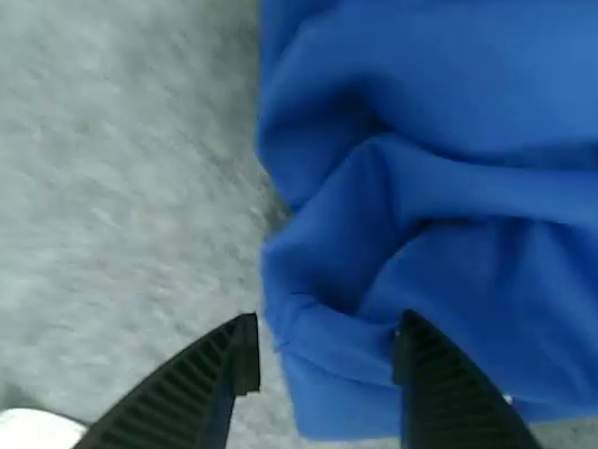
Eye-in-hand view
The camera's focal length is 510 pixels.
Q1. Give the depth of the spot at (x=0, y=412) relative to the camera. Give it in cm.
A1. Around 20.7 centimeters

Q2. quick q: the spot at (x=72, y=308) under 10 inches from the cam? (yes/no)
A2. Yes

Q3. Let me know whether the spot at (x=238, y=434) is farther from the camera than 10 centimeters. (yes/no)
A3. Yes

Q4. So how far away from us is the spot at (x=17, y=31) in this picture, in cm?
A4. Around 18.2 centimeters

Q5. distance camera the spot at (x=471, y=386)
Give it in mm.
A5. Around 100 millimeters

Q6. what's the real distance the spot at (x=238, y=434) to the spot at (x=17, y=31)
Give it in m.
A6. Around 0.174 meters

